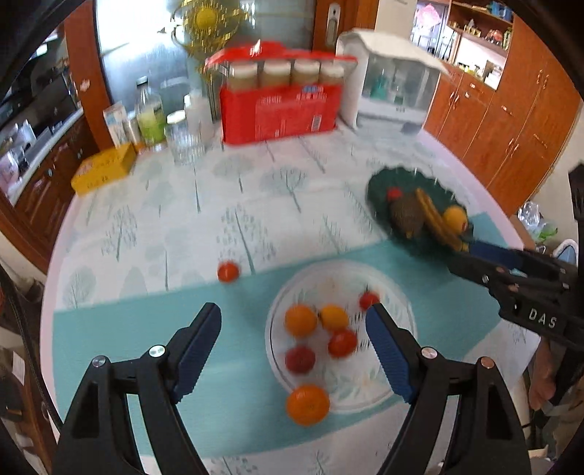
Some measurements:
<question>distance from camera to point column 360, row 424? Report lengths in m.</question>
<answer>I'd estimate 0.198 meters.</answer>
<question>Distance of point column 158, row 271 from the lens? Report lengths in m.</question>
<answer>Close to 0.294 meters.</answer>
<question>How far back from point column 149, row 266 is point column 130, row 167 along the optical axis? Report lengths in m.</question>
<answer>Point column 130, row 167 is 0.130 meters farther back.</answer>
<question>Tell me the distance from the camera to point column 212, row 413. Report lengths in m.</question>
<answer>Roughly 0.198 meters.</answer>
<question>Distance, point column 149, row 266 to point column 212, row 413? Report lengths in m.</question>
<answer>I'd say 0.230 meters.</answer>
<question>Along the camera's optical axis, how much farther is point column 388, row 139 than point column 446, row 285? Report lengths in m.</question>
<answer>The gap is 0.242 meters.</answer>
